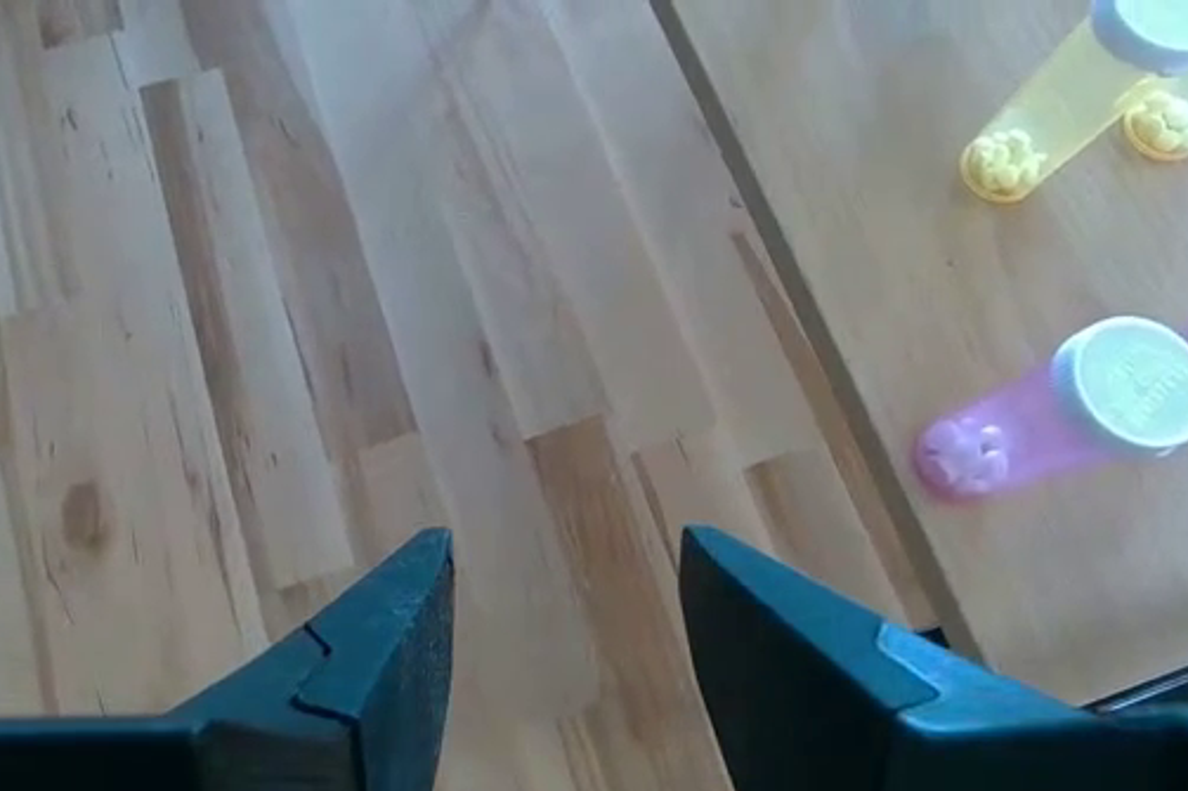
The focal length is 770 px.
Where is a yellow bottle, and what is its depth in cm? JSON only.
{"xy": [1139, 38], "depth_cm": 16.7}
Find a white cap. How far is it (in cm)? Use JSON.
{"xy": [1130, 369], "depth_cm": 14.3}
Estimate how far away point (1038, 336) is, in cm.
21.5
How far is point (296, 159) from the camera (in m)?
0.392
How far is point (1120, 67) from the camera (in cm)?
17.4
